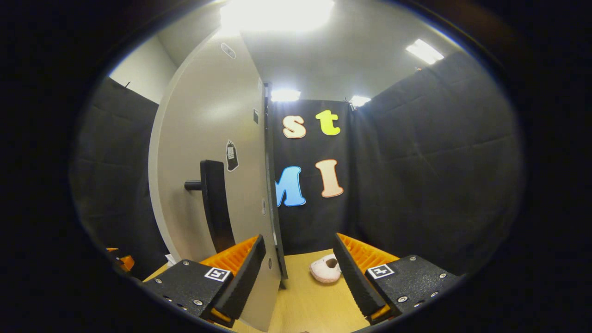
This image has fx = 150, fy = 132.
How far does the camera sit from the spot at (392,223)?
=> 26.5 in
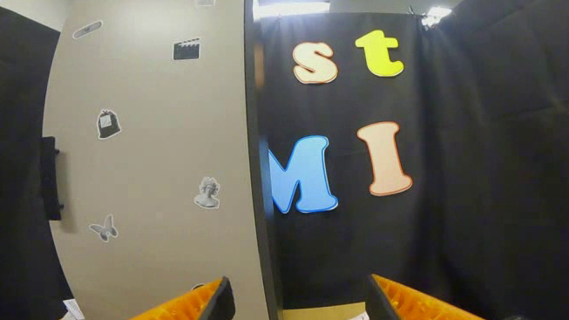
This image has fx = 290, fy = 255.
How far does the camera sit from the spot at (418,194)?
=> 34.7 in
